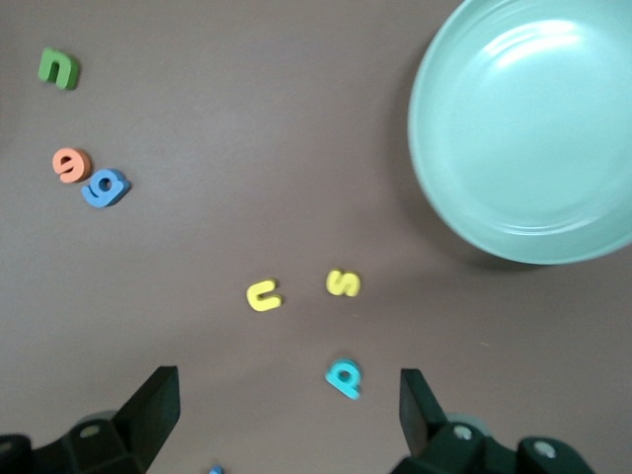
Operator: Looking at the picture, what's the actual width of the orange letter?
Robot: ~3 cm
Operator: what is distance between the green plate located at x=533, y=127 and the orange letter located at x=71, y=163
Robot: ~35 cm
